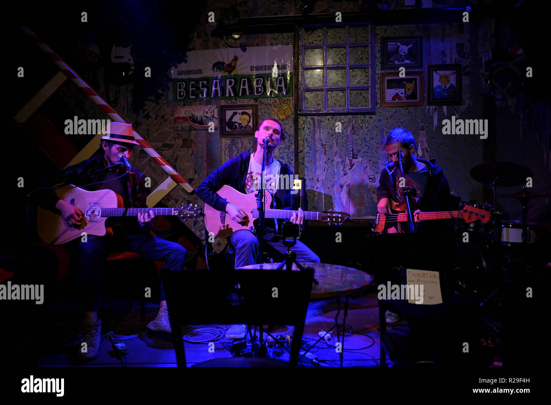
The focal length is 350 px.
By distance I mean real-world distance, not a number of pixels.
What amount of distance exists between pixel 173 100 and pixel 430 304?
4577 millimetres

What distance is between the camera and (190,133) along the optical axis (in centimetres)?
528

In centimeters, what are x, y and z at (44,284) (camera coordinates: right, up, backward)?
(-259, -92, -396)

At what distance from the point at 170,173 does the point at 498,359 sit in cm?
446

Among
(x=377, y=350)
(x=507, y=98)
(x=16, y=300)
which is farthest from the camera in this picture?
(x=507, y=98)

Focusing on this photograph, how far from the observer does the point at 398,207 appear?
3898 millimetres

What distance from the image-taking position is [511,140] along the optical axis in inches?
188

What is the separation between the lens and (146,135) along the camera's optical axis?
5.35m

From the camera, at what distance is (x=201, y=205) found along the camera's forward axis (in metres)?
5.28

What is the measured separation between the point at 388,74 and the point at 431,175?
1853 millimetres

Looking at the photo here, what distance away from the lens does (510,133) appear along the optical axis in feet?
15.7

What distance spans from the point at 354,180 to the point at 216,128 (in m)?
2.17

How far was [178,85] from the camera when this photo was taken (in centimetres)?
530

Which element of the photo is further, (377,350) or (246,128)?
(246,128)

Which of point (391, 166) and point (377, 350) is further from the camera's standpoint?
point (391, 166)

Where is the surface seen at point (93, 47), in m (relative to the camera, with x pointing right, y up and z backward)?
(-2.77, 2.37, -5.37)

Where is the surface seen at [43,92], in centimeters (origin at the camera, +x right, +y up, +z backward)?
(-343, 163, -522)

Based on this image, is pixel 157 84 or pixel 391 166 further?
pixel 157 84

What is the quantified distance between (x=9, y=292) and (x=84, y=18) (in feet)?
13.4

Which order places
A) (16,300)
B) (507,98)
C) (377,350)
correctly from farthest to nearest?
(507,98) → (16,300) → (377,350)

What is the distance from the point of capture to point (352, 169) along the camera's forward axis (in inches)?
200

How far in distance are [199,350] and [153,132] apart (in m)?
3.61

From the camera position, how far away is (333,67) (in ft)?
16.6
